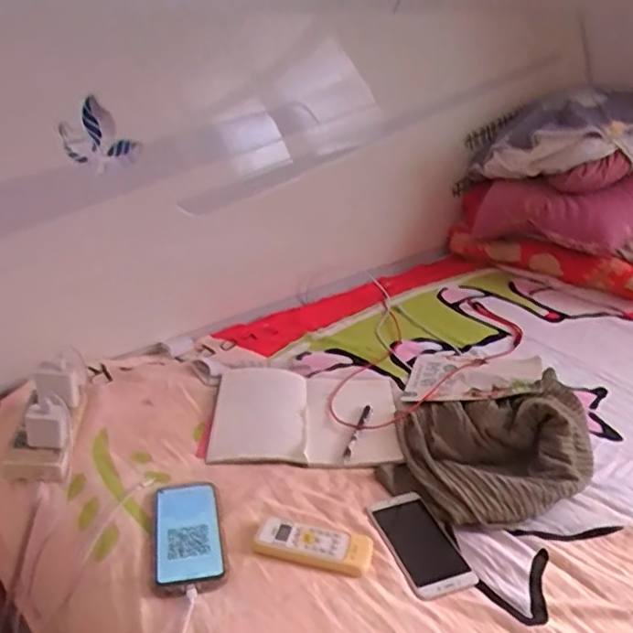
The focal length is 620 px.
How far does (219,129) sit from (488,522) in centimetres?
79.1

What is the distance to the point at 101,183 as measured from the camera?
3.186 feet

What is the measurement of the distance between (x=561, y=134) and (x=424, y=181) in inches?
12.98

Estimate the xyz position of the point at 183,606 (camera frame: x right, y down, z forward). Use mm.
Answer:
(-136, 296, 632)

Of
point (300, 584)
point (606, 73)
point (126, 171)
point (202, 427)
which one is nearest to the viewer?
point (300, 584)

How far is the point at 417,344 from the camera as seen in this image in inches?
44.06

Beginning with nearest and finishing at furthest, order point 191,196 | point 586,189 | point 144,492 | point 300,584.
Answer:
point 300,584 → point 144,492 → point 191,196 → point 586,189

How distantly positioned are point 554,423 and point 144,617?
0.52 meters

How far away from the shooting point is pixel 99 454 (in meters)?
0.87

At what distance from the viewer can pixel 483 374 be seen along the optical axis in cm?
100.5

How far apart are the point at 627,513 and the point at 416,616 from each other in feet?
1.02

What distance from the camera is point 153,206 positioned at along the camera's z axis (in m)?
1.06

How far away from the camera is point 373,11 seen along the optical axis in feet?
4.45

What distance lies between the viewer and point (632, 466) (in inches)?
32.69

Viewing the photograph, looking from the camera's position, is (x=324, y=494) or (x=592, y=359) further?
(x=592, y=359)

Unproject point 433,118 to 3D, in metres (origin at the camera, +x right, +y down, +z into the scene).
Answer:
(0.269, -0.457, 1.429)

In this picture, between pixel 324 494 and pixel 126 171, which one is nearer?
pixel 324 494

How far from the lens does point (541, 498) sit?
729 millimetres

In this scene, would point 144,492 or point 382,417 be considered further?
point 382,417

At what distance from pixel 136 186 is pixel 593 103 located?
3.336 ft

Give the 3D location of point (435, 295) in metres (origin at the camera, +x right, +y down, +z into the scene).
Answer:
(0.247, -0.045, 1.282)

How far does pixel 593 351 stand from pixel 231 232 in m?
0.69

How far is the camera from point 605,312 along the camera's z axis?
1.21 meters
